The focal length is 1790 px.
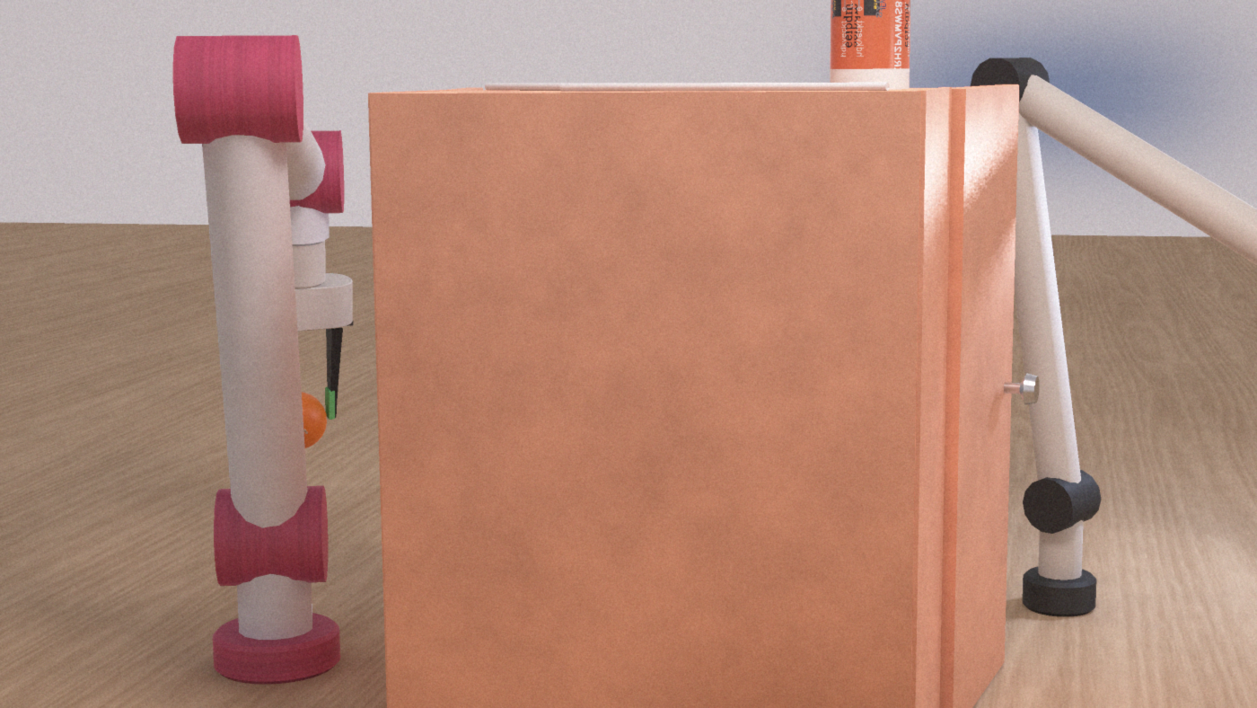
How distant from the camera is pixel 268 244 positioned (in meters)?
1.498

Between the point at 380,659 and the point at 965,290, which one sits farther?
the point at 380,659

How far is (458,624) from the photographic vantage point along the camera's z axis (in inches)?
54.46

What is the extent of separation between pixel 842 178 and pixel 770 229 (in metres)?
0.062

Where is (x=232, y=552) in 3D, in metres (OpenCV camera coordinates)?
(-0.354, 0.177, 1.603)

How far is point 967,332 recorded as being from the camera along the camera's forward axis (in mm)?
1436

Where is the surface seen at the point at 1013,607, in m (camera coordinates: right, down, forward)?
(0.391, 0.258, 1.824)

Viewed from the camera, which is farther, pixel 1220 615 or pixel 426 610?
pixel 1220 615

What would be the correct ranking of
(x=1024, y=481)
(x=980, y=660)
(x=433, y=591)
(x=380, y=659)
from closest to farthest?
(x=433, y=591) < (x=980, y=660) < (x=380, y=659) < (x=1024, y=481)

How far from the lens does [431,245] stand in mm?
1341

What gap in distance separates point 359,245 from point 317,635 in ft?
13.330

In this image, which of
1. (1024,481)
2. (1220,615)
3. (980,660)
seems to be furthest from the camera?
(1024,481)

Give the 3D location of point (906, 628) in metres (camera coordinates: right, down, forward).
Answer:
(0.199, 0.197, 1.286)

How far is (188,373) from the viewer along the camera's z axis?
3279 mm

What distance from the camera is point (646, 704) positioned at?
1.350 meters

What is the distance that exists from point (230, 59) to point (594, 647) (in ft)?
1.791

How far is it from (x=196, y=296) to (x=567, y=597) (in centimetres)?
322.8

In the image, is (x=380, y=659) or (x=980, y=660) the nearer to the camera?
(x=980, y=660)

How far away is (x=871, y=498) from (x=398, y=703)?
0.414 metres

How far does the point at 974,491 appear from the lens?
1493 mm

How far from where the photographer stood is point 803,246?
126.3 centimetres

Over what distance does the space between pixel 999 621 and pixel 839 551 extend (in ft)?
1.280

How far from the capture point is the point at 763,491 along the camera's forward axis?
1.299 m
